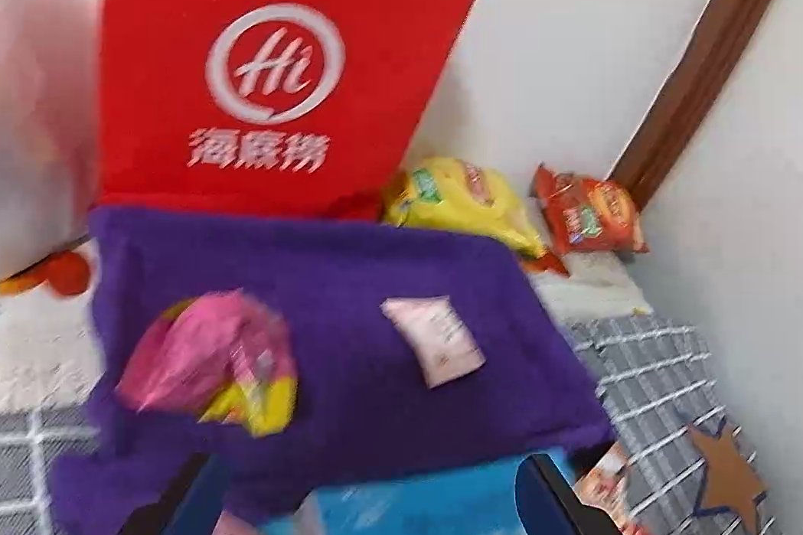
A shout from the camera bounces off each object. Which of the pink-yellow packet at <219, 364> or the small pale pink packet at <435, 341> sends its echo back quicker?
The pink-yellow packet

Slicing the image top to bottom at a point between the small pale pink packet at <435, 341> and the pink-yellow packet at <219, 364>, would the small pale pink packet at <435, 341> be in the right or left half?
Right

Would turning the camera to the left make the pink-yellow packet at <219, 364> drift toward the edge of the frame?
No

